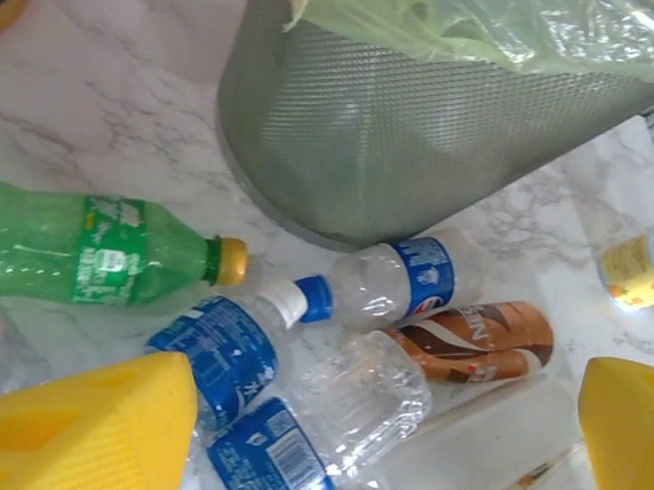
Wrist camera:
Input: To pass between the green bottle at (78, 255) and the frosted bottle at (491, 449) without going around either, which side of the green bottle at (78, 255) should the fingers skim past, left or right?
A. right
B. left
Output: A.
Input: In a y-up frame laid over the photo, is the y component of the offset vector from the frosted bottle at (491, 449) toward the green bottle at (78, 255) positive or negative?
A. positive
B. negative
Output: A.
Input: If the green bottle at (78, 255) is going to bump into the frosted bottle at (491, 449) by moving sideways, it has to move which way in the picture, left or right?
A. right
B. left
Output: A.
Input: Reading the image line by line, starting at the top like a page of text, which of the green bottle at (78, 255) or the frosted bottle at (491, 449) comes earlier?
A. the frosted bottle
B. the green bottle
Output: B.
